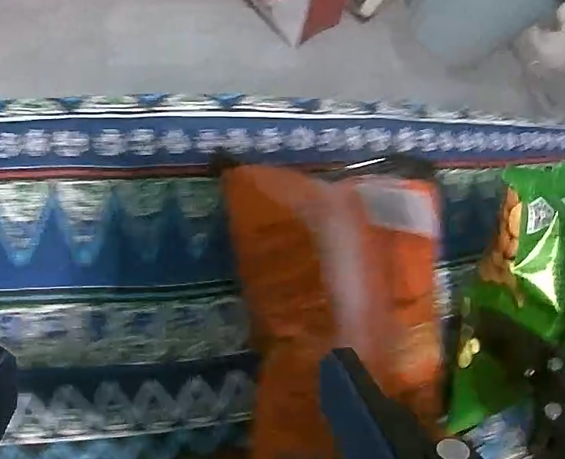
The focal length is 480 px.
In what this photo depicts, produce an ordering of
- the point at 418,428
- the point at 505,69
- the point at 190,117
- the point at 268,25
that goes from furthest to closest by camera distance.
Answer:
the point at 505,69, the point at 268,25, the point at 190,117, the point at 418,428

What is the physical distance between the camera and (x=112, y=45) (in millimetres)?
626

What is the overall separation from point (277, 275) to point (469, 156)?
0.497ft

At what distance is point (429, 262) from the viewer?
16.9 centimetres

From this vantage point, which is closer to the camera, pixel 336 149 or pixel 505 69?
pixel 336 149

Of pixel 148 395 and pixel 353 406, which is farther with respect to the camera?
pixel 148 395

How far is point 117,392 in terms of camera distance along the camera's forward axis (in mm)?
178

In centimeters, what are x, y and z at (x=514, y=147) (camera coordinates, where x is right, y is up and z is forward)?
(14.6, 4.8, 27.1)

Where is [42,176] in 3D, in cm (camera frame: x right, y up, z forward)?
(-9.7, 2.2, 17.7)

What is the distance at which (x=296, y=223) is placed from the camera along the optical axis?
0.549 feet

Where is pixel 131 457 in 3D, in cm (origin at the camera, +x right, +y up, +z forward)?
(-5.7, -9.4, 17.4)

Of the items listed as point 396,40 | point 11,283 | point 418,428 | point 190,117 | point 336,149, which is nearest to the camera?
point 418,428

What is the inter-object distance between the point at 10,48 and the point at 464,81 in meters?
0.78

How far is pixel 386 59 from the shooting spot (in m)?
0.78

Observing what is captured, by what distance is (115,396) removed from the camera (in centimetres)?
17.7

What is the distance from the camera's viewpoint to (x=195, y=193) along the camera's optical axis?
0.669ft

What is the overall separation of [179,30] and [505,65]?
0.67 meters

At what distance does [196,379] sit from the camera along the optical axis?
0.634ft

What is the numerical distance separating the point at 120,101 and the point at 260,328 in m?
0.11

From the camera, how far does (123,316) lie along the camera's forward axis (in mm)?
186

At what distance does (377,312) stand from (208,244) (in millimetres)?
87

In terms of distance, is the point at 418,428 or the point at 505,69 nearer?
the point at 418,428

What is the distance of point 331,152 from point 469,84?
0.74 metres
